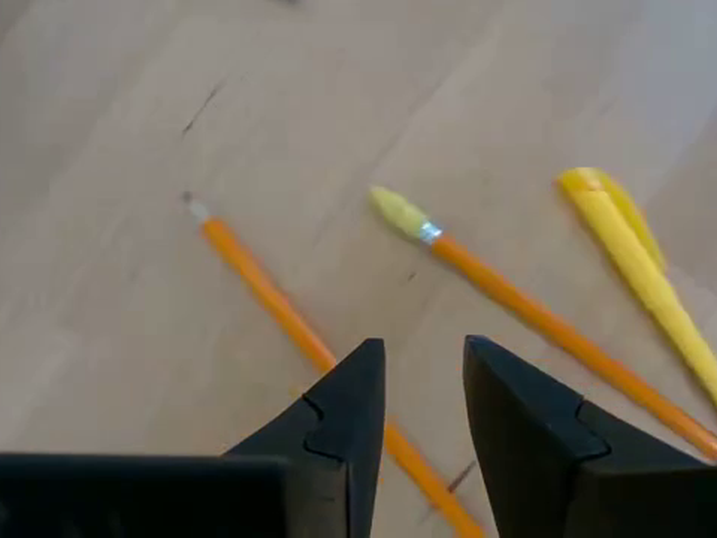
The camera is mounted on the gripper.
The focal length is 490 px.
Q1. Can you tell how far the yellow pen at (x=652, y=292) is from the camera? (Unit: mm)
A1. 192 mm.

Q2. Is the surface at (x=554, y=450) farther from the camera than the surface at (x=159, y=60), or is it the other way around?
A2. The surface at (x=159, y=60).

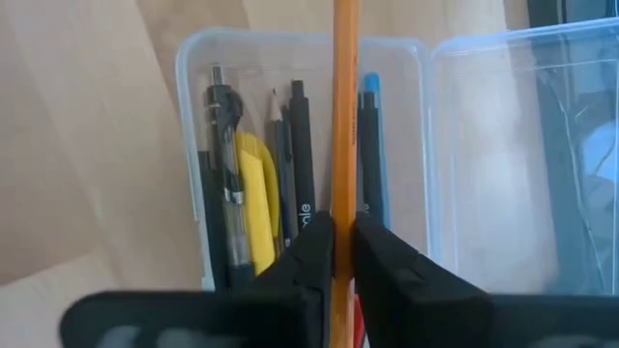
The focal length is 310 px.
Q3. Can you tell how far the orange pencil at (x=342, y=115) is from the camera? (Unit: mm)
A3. 88 mm.

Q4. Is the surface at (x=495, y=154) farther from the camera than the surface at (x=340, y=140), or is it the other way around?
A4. The surface at (x=495, y=154).

